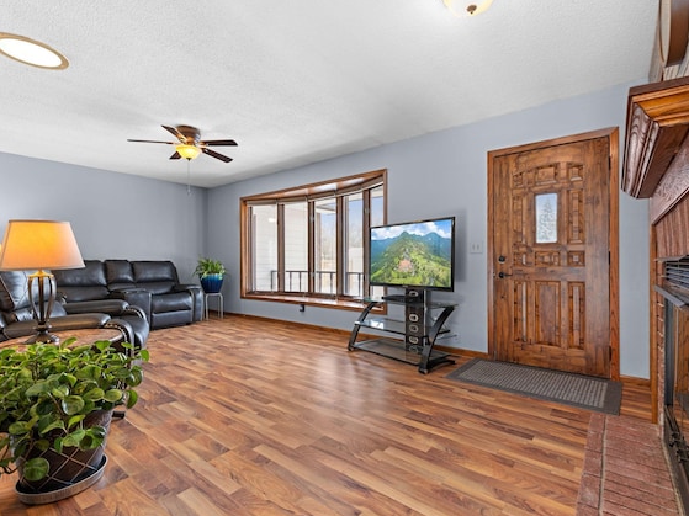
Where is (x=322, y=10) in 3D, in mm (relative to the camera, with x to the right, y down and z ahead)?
(-117, -1342, 2008)

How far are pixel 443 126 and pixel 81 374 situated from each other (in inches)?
138

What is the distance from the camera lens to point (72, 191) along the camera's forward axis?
17.1ft

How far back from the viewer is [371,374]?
9.99 ft

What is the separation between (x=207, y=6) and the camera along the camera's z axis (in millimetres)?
1993

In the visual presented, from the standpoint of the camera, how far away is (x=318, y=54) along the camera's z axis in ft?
8.03

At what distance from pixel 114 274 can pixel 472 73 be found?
16.9 feet

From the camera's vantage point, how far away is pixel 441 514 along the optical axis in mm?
1375

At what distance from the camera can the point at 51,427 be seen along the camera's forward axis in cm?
137

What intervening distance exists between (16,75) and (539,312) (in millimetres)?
4507

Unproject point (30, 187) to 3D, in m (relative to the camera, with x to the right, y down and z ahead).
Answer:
(-4.03, -0.90, 4.86)

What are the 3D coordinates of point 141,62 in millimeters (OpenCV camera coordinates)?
(-1377, -1331, 2550)

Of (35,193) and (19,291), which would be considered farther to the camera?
(35,193)

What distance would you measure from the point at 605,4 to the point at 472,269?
2.20 m

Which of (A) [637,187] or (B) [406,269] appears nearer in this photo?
(A) [637,187]

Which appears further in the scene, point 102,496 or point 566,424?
point 566,424

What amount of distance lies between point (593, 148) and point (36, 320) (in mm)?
4339

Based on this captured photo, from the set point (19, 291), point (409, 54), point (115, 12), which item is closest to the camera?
point (115, 12)

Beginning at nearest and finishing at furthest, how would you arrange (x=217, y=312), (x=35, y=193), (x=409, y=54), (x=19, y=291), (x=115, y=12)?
1. (x=115, y=12)
2. (x=409, y=54)
3. (x=19, y=291)
4. (x=35, y=193)
5. (x=217, y=312)

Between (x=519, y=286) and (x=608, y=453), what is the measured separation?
5.67ft

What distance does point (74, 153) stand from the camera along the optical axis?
15.5ft

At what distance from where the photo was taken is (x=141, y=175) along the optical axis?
5.86 m

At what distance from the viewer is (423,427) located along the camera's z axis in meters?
2.08
